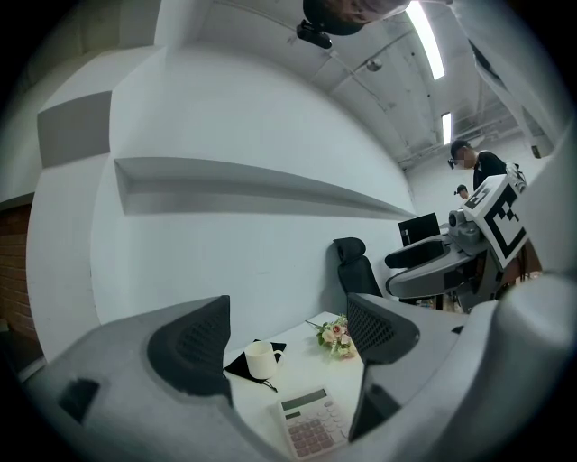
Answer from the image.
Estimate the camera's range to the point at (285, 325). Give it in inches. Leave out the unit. 23
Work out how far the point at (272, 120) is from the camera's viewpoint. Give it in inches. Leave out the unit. 26
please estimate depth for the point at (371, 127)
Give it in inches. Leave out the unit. 85
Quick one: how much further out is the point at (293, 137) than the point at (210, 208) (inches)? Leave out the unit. 6
